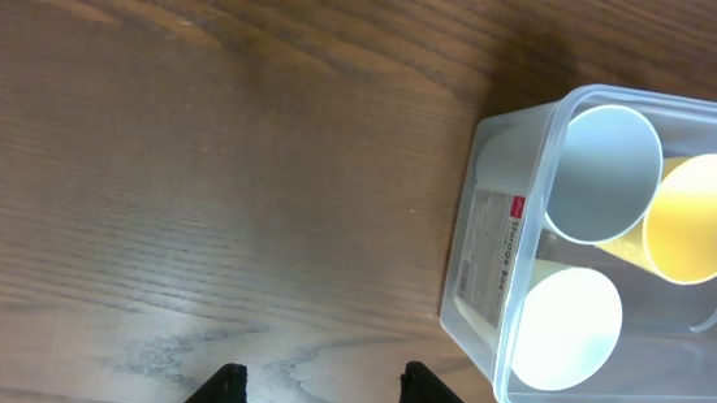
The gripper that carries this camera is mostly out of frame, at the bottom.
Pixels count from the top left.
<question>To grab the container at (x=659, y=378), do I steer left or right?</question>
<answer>right</answer>
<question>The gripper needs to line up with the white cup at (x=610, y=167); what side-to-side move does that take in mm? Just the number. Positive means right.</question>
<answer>179</answer>
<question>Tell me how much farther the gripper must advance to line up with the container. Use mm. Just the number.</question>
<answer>220</answer>
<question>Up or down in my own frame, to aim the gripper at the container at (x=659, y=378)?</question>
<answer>down</answer>
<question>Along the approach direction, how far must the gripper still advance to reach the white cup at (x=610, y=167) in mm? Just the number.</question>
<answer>175</answer>
